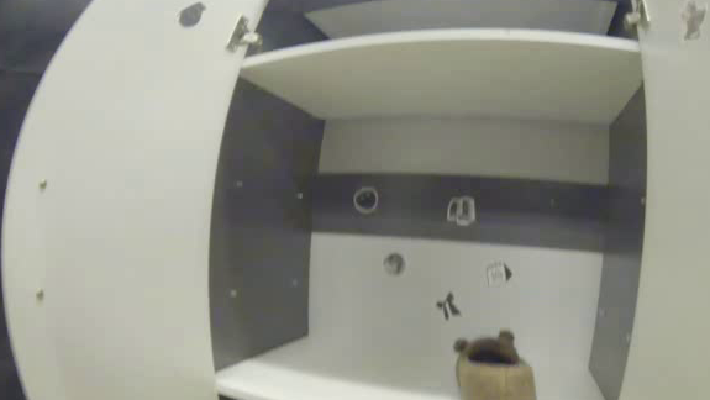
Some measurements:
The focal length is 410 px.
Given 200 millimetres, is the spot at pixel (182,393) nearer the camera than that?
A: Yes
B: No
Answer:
B
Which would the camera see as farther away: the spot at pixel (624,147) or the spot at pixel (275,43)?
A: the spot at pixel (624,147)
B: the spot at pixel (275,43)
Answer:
B
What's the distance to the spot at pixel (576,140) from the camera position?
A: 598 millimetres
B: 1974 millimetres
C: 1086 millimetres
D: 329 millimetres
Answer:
A
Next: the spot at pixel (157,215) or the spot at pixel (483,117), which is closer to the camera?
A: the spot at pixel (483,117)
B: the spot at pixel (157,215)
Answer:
B
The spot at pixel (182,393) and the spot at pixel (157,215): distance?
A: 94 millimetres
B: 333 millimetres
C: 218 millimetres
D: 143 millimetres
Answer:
C
